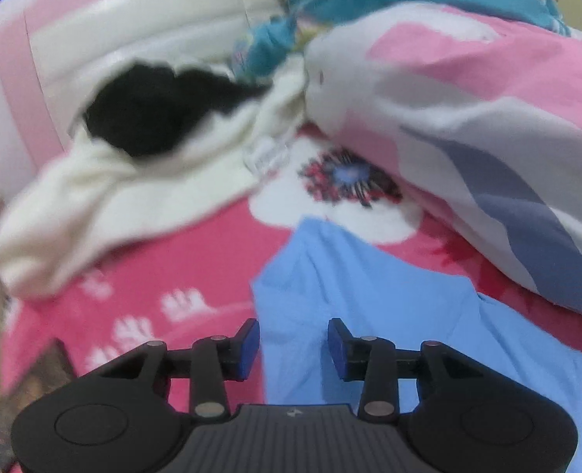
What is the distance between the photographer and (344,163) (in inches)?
13.43

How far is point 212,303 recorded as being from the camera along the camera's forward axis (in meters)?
0.214

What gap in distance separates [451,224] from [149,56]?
798 millimetres

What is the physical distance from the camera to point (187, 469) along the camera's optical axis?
0.037 meters

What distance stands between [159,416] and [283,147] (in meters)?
0.351

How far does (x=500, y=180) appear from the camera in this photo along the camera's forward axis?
0.160 m

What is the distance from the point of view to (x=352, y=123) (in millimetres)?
290

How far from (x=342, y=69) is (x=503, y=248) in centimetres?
22.4

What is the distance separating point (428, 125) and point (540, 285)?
149 mm

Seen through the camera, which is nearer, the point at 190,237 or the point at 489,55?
the point at 489,55

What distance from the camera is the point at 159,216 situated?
27.0cm

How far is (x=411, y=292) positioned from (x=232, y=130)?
26.4 cm

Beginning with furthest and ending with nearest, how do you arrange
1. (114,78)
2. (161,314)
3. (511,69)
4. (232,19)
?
(232,19)
(114,78)
(161,314)
(511,69)

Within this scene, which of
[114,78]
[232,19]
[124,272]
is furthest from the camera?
[232,19]

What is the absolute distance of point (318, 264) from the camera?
226 mm

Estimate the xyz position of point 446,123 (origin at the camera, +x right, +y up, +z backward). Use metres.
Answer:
(0.112, 0.084, -0.181)

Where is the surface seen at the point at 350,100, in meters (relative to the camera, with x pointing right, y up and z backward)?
(0.059, 0.138, -0.268)

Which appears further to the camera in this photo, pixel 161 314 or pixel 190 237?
pixel 190 237

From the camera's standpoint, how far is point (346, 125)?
0.994 ft

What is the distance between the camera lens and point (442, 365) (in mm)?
70

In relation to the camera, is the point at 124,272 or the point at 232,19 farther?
the point at 232,19

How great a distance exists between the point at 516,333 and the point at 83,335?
0.341m

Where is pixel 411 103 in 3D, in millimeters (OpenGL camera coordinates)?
(95, 108, -203)
